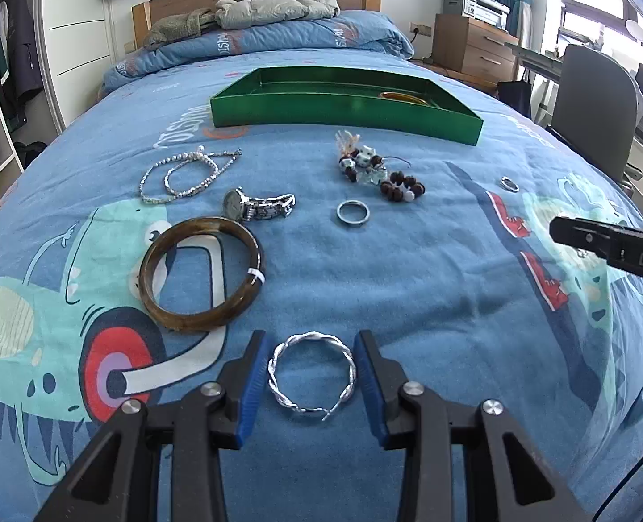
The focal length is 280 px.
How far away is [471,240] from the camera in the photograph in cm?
16.1

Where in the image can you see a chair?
(594,98)

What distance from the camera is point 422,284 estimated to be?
0.462 ft

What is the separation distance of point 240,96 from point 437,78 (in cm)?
67.9

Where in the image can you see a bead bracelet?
(379, 171)

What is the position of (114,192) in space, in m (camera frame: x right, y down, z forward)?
(-0.188, -0.063, 0.193)

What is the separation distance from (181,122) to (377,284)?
315mm

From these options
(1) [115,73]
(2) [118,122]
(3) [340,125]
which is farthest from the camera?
(1) [115,73]

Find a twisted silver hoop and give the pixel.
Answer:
(317, 336)

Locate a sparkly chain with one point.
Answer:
(187, 174)

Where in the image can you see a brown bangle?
(201, 272)

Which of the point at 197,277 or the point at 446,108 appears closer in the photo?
the point at 197,277

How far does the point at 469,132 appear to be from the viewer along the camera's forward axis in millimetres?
248

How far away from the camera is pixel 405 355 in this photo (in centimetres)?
11.7

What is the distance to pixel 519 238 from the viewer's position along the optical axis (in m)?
0.166

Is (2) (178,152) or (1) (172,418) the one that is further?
(2) (178,152)

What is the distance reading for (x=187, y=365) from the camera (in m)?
0.112

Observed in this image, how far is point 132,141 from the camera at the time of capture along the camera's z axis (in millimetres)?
264

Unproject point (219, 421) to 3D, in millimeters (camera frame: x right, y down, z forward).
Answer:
(-29, 46, 65)

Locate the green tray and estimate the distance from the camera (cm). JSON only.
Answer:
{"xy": [344, 113], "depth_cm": 25.1}

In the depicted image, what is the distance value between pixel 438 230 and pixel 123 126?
47.5cm

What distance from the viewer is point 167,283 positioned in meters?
0.140

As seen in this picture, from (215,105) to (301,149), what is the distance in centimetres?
12.0
